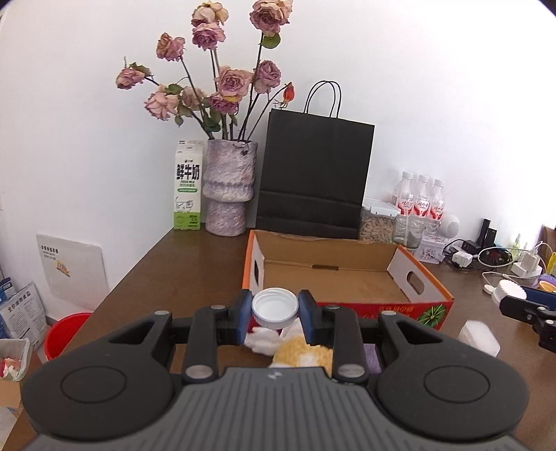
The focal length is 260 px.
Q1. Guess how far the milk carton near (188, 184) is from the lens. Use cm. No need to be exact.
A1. Around 62 centimeters

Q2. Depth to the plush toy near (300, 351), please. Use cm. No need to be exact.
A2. Around 24 centimeters

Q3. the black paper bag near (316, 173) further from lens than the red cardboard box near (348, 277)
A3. Yep

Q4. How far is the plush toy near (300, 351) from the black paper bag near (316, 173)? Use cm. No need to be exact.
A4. Around 45 centimeters

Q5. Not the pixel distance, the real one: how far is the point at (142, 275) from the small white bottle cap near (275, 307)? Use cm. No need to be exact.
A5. Around 38 centimeters

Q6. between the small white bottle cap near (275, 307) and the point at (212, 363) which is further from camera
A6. The small white bottle cap near (275, 307)

